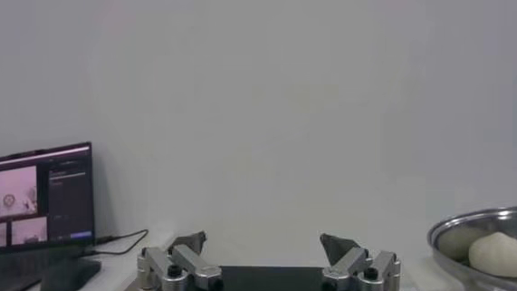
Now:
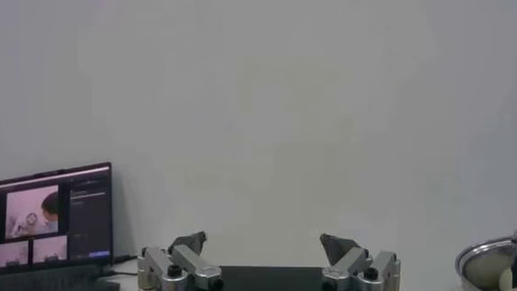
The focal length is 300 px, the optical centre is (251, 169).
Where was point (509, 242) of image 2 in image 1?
[479, 216]
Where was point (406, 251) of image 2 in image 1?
[385, 228]
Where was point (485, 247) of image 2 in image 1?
[457, 221]
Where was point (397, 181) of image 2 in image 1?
[378, 160]
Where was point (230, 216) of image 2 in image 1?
[213, 196]
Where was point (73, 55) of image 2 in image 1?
[48, 30]
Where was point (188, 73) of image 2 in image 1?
[169, 51]
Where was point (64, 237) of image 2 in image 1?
[44, 219]
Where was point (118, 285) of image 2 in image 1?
[99, 263]
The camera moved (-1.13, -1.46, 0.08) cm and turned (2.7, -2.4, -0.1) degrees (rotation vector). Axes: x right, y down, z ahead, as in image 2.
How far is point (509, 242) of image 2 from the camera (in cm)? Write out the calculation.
Match in image 1: (479, 216)
Lens distortion: small
Without the rotation = (479, 216) rotated by (-2.7, 2.4, 0.1) degrees = (502, 233)
Shift in y = 233 − 242 = -9 px, too small to triangulate
Depth ≈ 46.4 cm
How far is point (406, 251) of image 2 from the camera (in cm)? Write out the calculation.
Match in image 1: (385, 228)
Lens distortion: small
Without the rotation = (385, 228) rotated by (-2.7, 2.4, 0.1) degrees = (402, 244)
Shift in y = 244 − 251 = -7 px, too small to triangulate
Depth ≈ 66.9 cm
